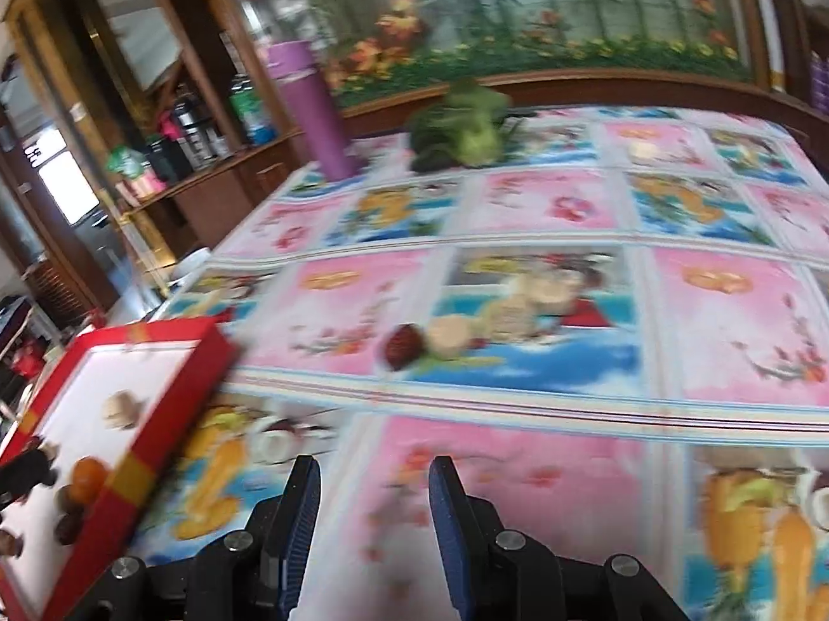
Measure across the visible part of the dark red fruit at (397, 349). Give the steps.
Real size ~ 2.6 cm
Endpoints: (382, 359), (422, 334)
Apparent size = sqrt((422 - 382)**2 + (359 - 334)**2) = 47 px
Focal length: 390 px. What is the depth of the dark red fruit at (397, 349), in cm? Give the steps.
Depth = focal length * real size / apparent size = 390 * 2.6 / 47 = 21.6 cm
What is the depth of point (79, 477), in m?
0.186
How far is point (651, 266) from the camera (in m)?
0.198
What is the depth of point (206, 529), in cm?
17.9
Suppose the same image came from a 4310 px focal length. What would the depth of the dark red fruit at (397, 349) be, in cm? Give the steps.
Depth = focal length * real size / apparent size = 4310 * 2.6 / 47 = 238.4 cm
